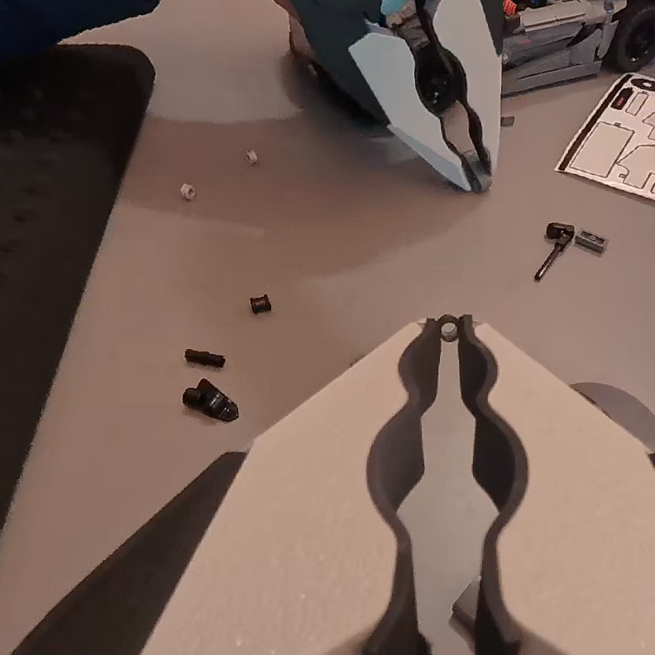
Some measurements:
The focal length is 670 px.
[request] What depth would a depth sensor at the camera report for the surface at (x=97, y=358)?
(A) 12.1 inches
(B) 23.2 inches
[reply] (A)
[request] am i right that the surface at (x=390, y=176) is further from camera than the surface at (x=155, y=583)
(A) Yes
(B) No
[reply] (A)
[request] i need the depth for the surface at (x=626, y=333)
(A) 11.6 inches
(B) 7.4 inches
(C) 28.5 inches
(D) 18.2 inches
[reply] (A)
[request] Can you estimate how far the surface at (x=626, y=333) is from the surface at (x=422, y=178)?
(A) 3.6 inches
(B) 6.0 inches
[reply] (B)
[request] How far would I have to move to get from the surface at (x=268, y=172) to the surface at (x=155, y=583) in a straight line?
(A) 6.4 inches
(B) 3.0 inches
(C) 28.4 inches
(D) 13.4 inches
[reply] (D)
